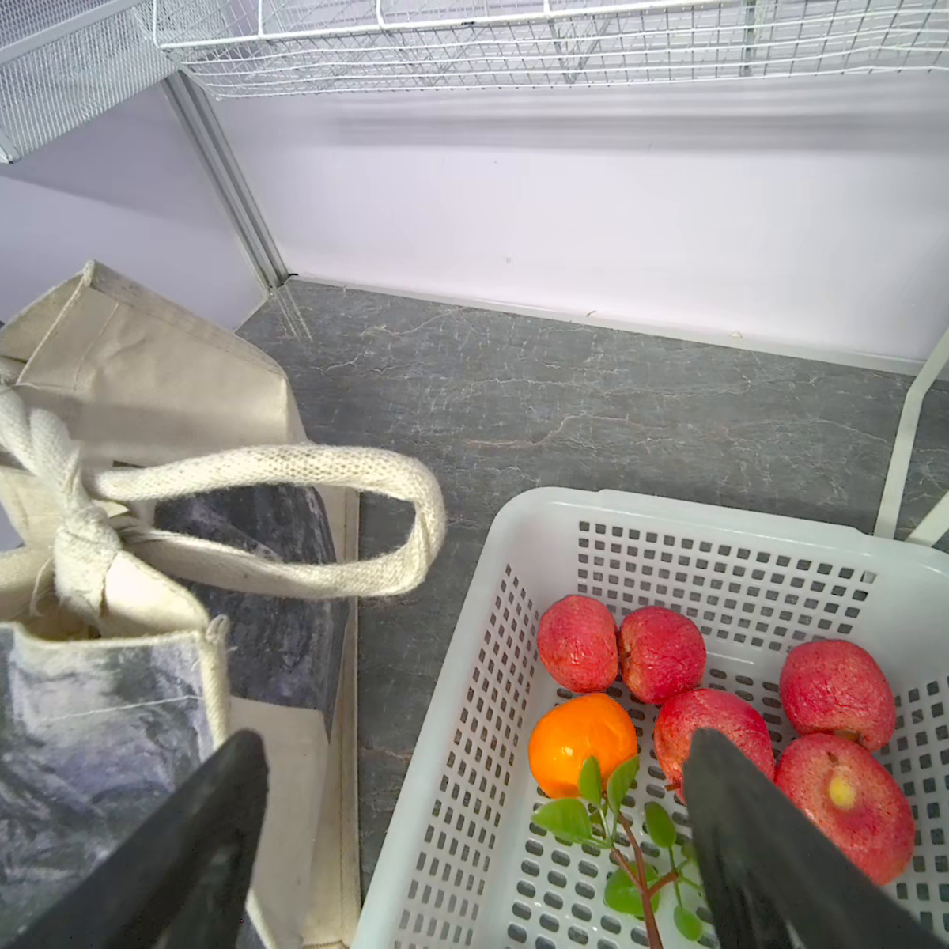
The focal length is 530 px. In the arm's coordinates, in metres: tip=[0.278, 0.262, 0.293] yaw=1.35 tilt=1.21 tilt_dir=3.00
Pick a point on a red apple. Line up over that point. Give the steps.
Red apple: pixel (832, 779)
Spot straight below the gripper: (566, 905)
Offset right in the image: about 0.141 m
Offset up in the image: about 0.040 m
Image right, in the arm's axes = (cos(yaw), sin(yaw)) = (cos(1.35), sin(1.35)) = (0.219, 0.976)
Image up, in the arm's axes = (-sin(yaw), cos(yaw)) = (-0.976, 0.219)
Move = offset right * image right + offset up * image up = 0.141 * (0.219, 0.976) + 0.040 * (-0.976, 0.219) = (-0.008, 0.146) m
Goal = tip + move = (0.278, 0.262) + (-0.008, 0.146) = (0.270, 0.408) m
Distance to move = sqrt((-0.008)^2 + 0.146^2) = 0.146 m
Already lined up (within 0.02 m)? 0.146 >= 0.02, so no
